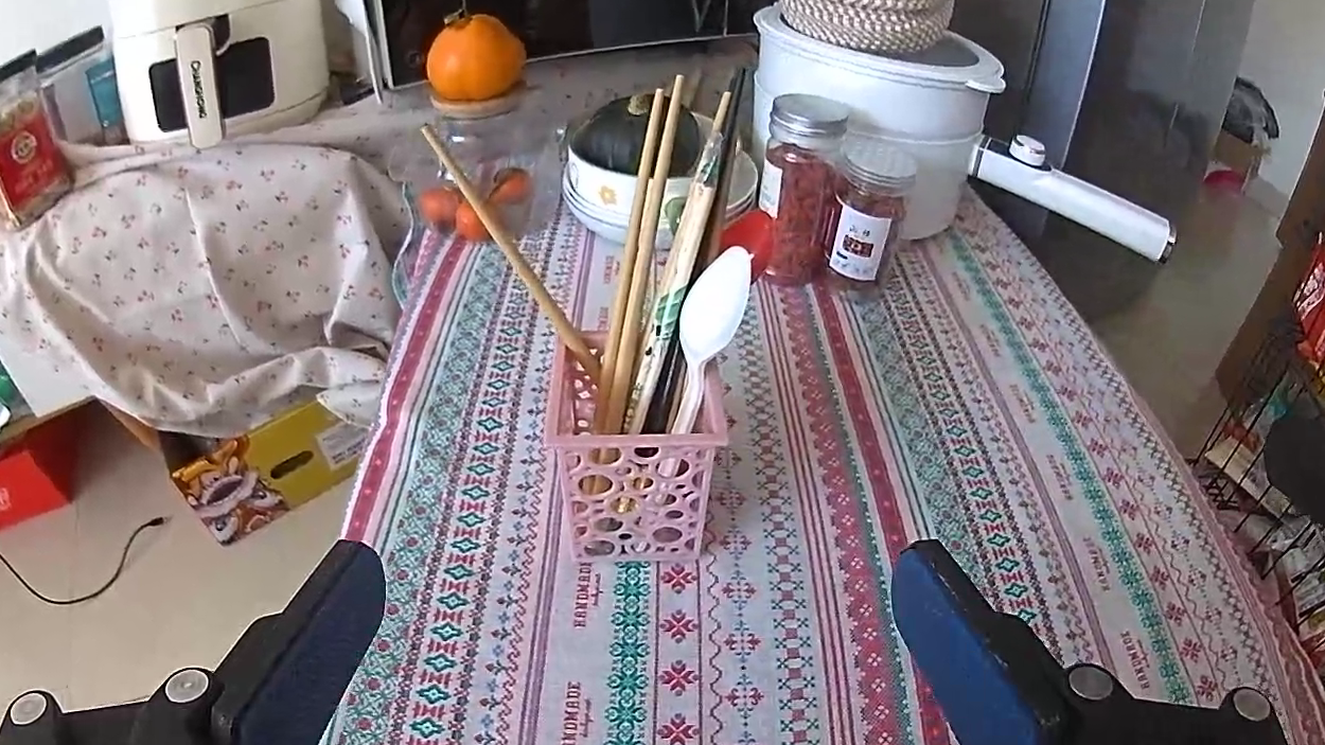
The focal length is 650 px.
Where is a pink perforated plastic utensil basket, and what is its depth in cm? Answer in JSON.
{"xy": [635, 494], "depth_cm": 29.5}
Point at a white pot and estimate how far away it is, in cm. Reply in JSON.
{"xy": [923, 102], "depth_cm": 45.6}
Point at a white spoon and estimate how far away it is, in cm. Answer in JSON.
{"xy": [711, 313], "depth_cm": 27.9}
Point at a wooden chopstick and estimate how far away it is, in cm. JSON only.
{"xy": [664, 155], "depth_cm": 29.7}
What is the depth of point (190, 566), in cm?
62.5
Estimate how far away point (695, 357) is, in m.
0.289
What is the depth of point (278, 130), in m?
0.540
